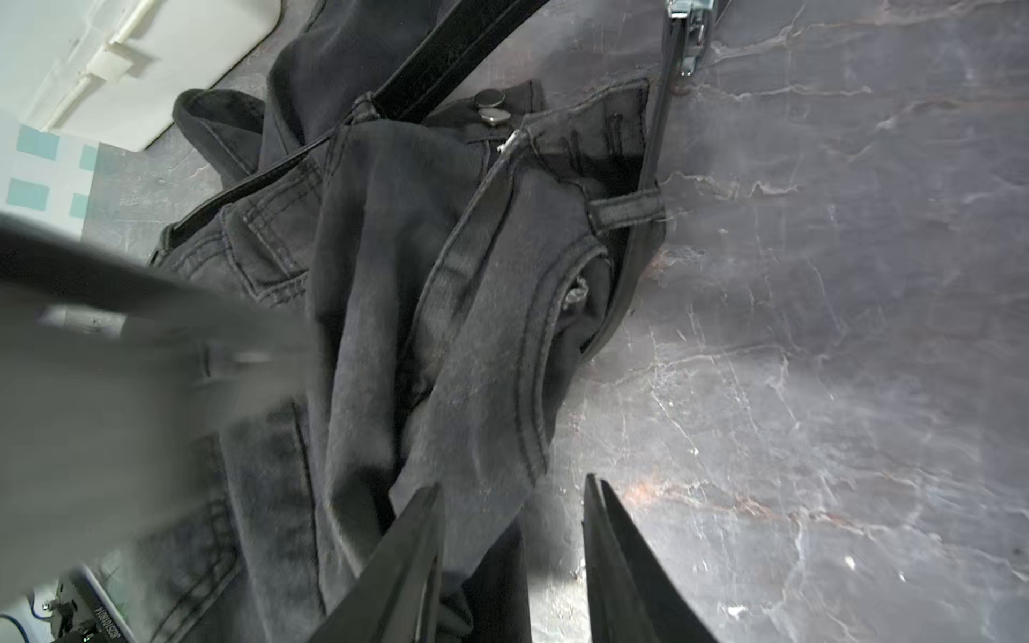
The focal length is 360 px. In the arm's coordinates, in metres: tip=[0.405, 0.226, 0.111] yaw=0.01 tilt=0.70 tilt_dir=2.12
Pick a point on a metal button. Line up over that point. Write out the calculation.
Metal button: at (491, 97)
Where the gripper would land: (586, 443)
Error right in the picture ≈ -0.048 m
Error up in the picture ≈ 0.182 m
Picture right, in the arm's axes = (cos(yaw), sin(yaw)) = (cos(0.01), sin(0.01)) = (1.000, 0.010)
Picture up, in the arm's axes = (-sin(yaw), cos(yaw)) = (-0.010, 1.000)
Move = error right × picture right + error up × picture up = -0.048 × (1.000, 0.010) + 0.182 × (-0.010, 1.000) = (-0.050, 0.182) m
Target = tip + move = (0.405, 0.226) + (-0.050, 0.182) = (0.355, 0.408) m
Distance to move = √((-0.050)² + 0.182²) = 0.189 m
Lined up already (within 0.02 m)? 0.189 ≥ 0.02, so no
